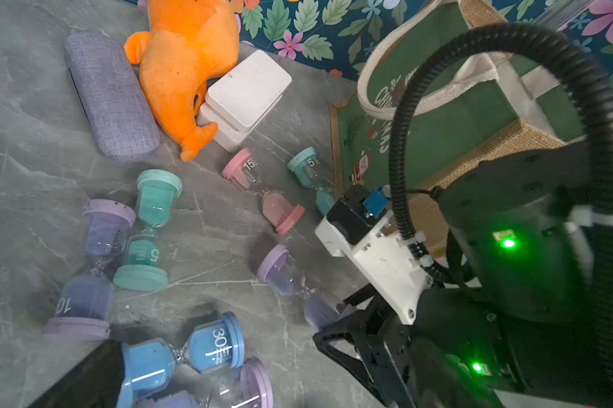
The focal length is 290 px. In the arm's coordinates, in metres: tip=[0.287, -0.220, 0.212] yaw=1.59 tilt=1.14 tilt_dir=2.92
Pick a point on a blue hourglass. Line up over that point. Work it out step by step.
Blue hourglass: pixel (184, 355)
Where the gripper would land: (165, 383)
Offset right in the image ~ 0.012 m
Offset up in the image ~ 0.019 m
Image right, in the arm's axes = (cos(yaw), sin(yaw)) = (cos(1.59), sin(1.59)) = (-0.019, 1.000)
Image up, in the arm's axes = (-sin(yaw), cos(yaw)) = (-1.000, -0.019)
Move = offset right * image right + offset up * image up = 0.012 * (-0.019, 1.000) + 0.019 * (-1.000, -0.019) = (-0.019, 0.012) m
New position = tip + move = (0.287, -0.220) + (-0.019, 0.012) = (0.268, -0.208) m
Distance to move = sqrt((-0.019)**2 + 0.012**2) = 0.022 m
Lined up to begin with (within 0.02 m)? 0.022 >= 0.02, so no
